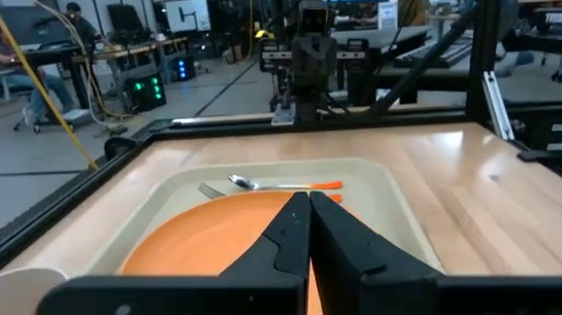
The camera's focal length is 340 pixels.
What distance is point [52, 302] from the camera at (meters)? 0.04 m
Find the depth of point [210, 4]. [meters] 5.73 m
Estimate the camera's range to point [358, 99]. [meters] 1.08 m
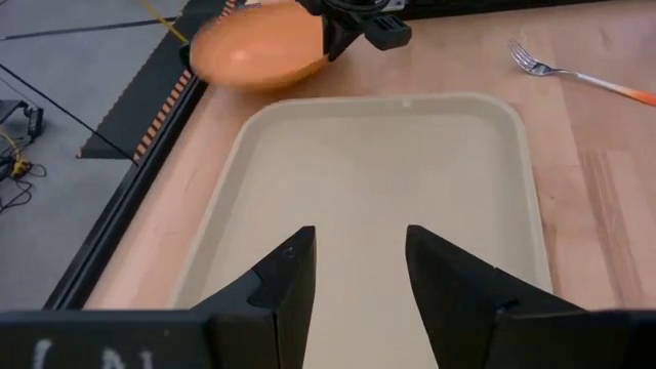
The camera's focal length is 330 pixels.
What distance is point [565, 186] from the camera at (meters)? 0.34 m
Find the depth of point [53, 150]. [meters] 2.28 m
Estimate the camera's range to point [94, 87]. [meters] 2.65 m
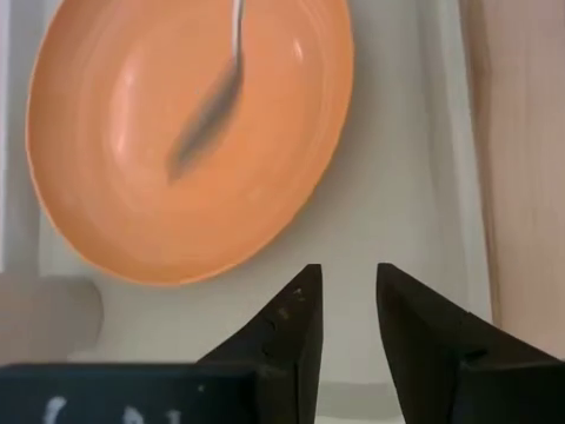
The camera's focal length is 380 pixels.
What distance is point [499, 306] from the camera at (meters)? 0.19 m
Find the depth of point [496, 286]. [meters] 0.19 m
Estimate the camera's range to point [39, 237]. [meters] 0.34 m
